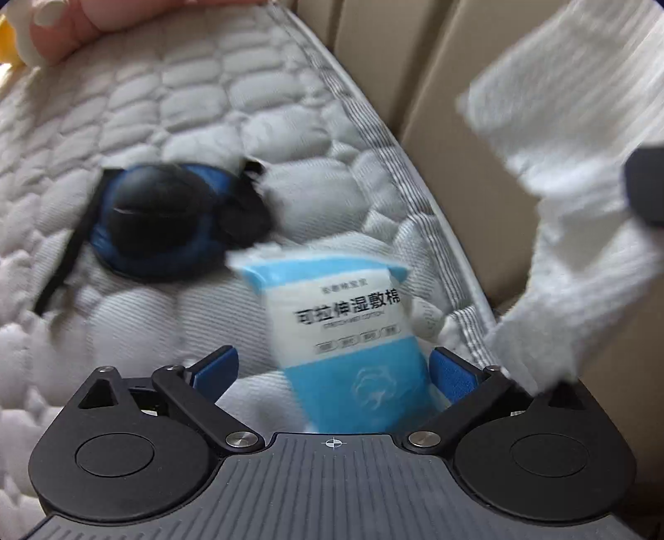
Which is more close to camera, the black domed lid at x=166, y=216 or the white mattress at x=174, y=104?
the black domed lid
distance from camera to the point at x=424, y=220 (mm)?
215 millimetres
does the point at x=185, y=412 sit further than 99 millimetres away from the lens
no
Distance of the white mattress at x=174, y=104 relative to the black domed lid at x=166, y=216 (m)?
0.160 metres
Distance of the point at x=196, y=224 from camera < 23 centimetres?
yes
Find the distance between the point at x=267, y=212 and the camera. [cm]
18.5 centimetres
